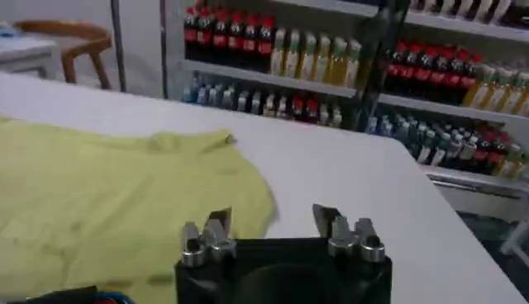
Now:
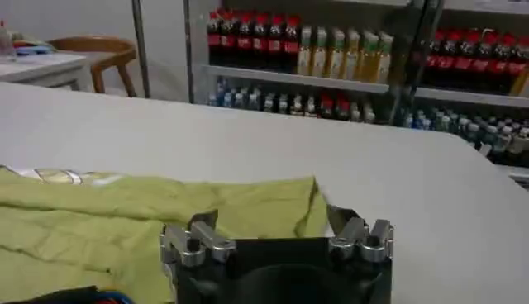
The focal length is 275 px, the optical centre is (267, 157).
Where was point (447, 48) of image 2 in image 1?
[409, 59]
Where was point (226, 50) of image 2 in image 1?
[201, 46]
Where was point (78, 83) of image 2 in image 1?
[45, 69]
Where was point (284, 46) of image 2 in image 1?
[258, 46]
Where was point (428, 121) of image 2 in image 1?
[391, 126]
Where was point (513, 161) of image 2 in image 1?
[463, 166]
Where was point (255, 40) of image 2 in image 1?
[231, 39]
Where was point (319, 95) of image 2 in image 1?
[291, 95]
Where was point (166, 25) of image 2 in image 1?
[144, 16]
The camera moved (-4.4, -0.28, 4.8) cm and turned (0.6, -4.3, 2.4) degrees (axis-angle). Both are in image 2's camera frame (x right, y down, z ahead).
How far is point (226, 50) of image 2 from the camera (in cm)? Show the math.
In image 1: (201, 46)
Lens distortion: small
Without the rotation = (201, 46) rotated by (-0.6, 4.3, -2.4) degrees = (218, 53)
Shift in x = 218 - 226 = -8 px, too small to triangulate
Estimated depth ≈ 130.4 cm
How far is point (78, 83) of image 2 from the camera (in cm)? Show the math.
In image 1: (45, 69)
Lens distortion: small
Without the rotation = (45, 69) rotated by (-0.6, 4.3, -2.4) degrees = (75, 85)
Shift in x = 75 - 78 = -3 px, too small to triangulate
Estimated depth ≈ 104.9 cm
